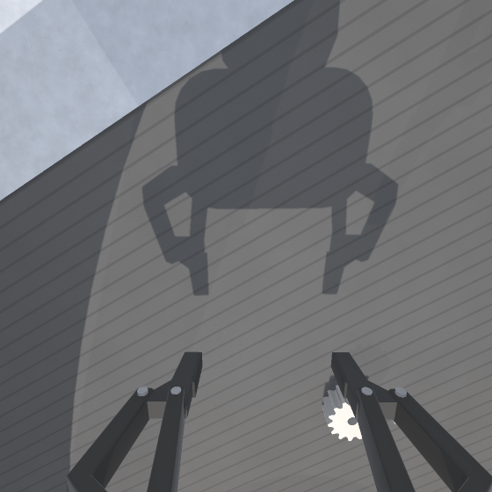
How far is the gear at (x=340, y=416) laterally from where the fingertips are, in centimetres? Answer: 5.1 centimetres to the right, roughly.
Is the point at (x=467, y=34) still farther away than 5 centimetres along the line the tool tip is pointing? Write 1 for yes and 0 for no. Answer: 0
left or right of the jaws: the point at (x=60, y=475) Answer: That's left.
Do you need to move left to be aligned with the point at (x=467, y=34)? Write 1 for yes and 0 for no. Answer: 0
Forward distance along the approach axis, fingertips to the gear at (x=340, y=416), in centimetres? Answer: Roughly 1.9 centimetres ahead of the tips.
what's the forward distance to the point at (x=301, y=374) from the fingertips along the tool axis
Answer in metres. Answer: That'd be 0.035 metres.
